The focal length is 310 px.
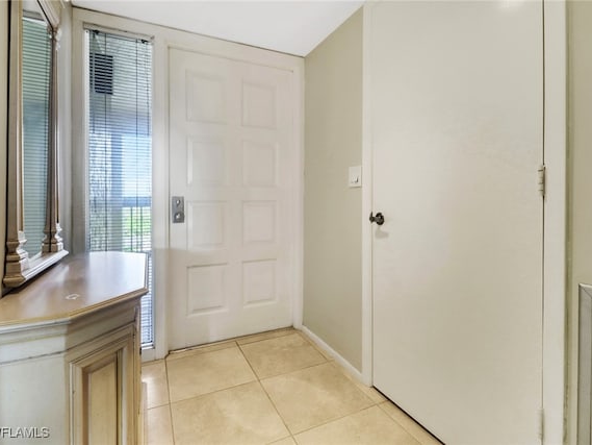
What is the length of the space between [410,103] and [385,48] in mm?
380

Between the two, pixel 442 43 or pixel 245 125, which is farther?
pixel 245 125

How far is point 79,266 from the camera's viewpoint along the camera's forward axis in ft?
4.26

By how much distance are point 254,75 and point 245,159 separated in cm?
64

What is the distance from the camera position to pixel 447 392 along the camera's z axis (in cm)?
131

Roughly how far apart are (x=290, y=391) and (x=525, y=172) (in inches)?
61.1

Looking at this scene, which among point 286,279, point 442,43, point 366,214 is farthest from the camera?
point 286,279

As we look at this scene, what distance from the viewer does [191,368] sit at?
2019mm

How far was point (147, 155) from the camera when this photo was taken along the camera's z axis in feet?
6.99

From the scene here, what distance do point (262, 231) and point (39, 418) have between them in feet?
5.98

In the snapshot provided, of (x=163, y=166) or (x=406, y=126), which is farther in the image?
(x=163, y=166)

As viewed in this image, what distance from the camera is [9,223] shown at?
940 millimetres

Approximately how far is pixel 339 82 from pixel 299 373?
1.86 metres

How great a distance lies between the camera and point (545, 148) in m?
0.95

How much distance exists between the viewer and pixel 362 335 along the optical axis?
183cm

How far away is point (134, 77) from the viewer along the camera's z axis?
2.10m

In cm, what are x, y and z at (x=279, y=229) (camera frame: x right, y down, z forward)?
(-13, 6, 254)

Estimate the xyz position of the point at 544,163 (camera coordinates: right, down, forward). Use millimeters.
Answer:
(781, -186, 954)

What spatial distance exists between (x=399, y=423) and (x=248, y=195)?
5.64 ft

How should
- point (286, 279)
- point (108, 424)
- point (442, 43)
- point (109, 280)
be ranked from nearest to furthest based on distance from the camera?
1. point (108, 424)
2. point (109, 280)
3. point (442, 43)
4. point (286, 279)

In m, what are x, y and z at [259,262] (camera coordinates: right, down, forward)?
(-0.28, 0.31, 2.49)

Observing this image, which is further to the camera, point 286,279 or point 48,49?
point 286,279

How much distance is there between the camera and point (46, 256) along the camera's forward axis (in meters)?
1.24
